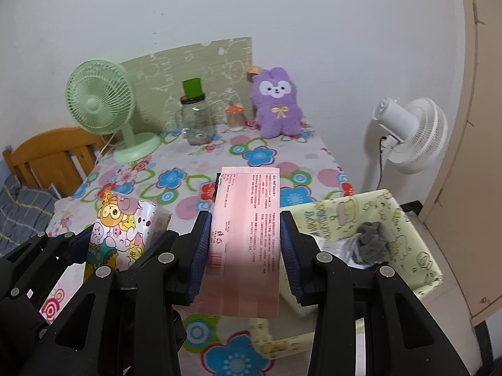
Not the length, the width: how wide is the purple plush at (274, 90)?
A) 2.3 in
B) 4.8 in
B) 4.8 in
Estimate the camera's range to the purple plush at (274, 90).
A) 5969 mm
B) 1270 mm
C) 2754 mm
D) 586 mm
D) 586 mm
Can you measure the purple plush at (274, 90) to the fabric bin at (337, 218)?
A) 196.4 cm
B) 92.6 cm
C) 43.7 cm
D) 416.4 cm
C) 43.7 cm
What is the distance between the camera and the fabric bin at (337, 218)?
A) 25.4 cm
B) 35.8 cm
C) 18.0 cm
A) 25.4 cm
